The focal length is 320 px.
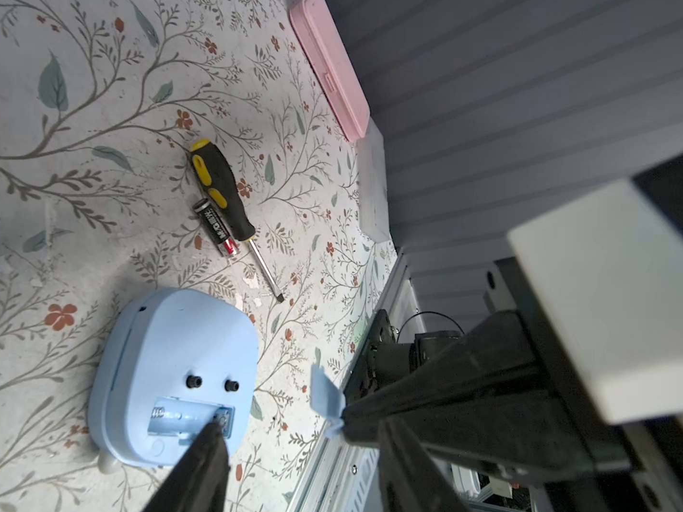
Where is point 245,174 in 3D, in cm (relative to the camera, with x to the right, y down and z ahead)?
(-9.3, -7.2, 29.8)

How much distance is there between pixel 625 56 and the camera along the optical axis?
1.617 ft

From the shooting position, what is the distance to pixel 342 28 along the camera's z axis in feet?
1.899

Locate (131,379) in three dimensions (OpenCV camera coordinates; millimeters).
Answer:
(-101, 56, 143)

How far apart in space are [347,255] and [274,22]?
29.6 centimetres

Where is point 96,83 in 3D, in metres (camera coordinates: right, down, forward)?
(-0.154, -0.102, 0.183)

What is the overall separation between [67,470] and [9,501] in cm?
2.2

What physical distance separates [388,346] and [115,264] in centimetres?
36.7

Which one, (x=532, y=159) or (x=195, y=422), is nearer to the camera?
(x=195, y=422)

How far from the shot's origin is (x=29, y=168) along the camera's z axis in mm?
145

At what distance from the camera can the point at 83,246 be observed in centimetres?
16.2

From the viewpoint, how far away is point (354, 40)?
0.582 meters

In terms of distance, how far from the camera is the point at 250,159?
1.007 ft

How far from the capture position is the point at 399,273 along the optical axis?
0.675 meters

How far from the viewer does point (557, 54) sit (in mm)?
511

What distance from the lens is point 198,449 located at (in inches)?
3.00

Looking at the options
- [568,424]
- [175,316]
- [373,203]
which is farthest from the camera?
[373,203]

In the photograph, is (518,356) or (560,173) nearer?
(518,356)

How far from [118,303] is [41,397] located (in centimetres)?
5.5

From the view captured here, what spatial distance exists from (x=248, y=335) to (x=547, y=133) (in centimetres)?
56.6

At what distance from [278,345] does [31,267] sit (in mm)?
200

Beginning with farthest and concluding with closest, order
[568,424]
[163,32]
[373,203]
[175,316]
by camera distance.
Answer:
[373,203], [163,32], [175,316], [568,424]

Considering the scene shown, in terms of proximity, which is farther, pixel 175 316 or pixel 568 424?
pixel 175 316
